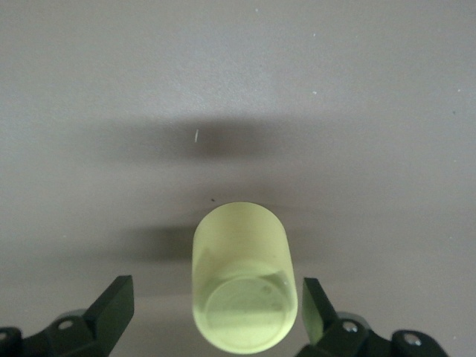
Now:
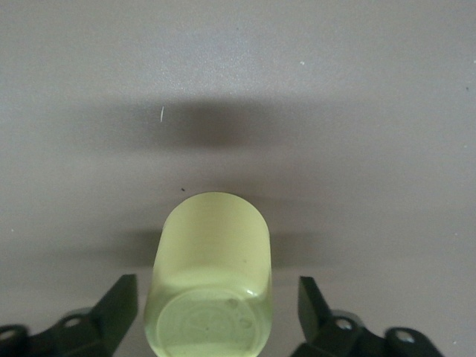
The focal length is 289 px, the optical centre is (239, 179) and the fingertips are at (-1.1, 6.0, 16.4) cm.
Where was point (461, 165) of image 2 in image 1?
[452, 177]
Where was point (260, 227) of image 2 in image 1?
[280, 230]
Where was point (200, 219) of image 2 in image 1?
[232, 224]
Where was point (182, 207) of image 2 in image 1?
[213, 215]
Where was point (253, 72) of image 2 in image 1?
[273, 100]
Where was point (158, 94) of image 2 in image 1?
[180, 114]
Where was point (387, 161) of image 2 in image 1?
[388, 174]
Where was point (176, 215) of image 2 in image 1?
[209, 222]
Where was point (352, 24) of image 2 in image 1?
[355, 61]
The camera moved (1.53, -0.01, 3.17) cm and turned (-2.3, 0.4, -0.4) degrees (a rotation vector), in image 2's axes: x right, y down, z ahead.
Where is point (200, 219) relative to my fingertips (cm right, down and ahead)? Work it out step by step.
Same point in image 1: (232, 224)
Lens distortion: small
With the camera's turn undone = (232, 224) rotated by (2.3, -0.4, 0.4) degrees = (230, 212)
Parallax in x = 230 − 200 = 30 px
Pixels from centre = 230 − 239 = -9 px
Depth = (focal length × move right − pixels from centre × move ahead) ÷ parallax = (289 × 1.53 − (-9) × 3.17) ÷ 30 = (442.17 − (-28.53)) ÷ 30 = 470.7 ÷ 30 = 15.7 cm
Right of the camera = (x − centre x) × depth ÷ focal length = (200 − 239) × 15.7 ÷ 289 = -2.1 cm
Down from the camera = (y − centre y) × depth ÷ focal length = (219 − 179) × 15.7 ÷ 289 = 2.2 cm
From the fingertips = (right, down, depth) − fingertips = (-2.1, 2.2, 15.7) − (-1.1, 6.0, 16.4) = (-1.0, -3.8, -0.7) cm
Between the fingers? no
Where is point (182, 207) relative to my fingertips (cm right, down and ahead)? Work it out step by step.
Same point in image 1: (213, 215)
Lens distortion: small
With the camera's turn undone = (213, 215) rotated by (2.3, -0.4, 0.4) degrees = (211, 203)
Parallax in x = 211 − 182 = 29 px
Pixels from centre = 211 − 239 = -28 px
Depth = (focal length × move right − pixels from centre × move ahead) ÷ parallax = (289 × 1.53 − (-28) × 3.17) ÷ 29 = (442.17 − (-88.76)) ÷ 29 = 530.93 ÷ 29 = 18.3 cm
Right of the camera = (x − centre x) × depth ÷ focal length = (182 − 239) × 18.3 ÷ 289 = -3.6 cm
Down from the camera = (y − centre y) × depth ÷ focal length = (207 − 179) × 18.3 ÷ 289 = 1.8 cm
From the fingertips = (right, down, depth) − fingertips = (-3.6, 1.8, 18.3) − (-1.1, 6.0, 16.4) = (-2.5, -4.2, 1.9) cm
Between the fingers? no
